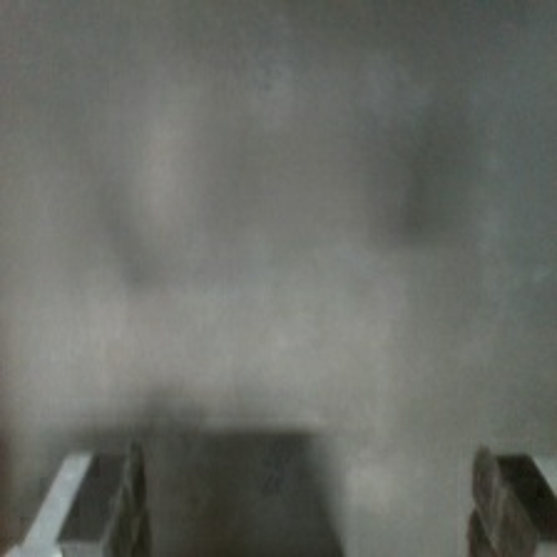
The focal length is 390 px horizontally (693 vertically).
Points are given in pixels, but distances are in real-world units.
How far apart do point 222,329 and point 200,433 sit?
2.0cm

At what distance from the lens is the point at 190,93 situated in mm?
93

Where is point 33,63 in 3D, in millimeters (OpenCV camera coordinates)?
(-57, -28, 90)

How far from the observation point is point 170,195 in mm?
98

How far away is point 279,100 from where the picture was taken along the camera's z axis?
0.095 m

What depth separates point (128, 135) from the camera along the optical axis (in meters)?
0.095

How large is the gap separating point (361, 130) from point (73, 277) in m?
0.076

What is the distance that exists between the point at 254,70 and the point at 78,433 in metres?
0.074

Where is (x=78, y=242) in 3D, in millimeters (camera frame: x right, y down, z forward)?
(-52, -5, 99)

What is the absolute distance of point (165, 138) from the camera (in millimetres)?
95

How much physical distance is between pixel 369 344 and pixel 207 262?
0.046 metres

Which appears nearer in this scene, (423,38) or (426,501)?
(423,38)

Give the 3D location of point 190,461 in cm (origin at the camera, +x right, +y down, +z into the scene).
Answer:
(-2.7, 3.0, 11.4)

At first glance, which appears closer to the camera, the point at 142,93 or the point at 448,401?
the point at 142,93

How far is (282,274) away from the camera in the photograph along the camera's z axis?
104 millimetres

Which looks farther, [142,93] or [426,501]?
[426,501]

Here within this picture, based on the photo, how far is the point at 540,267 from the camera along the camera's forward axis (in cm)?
10.7

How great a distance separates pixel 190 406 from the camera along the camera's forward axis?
110 mm

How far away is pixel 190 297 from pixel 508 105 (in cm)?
8.5

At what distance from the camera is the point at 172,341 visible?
0.105 meters
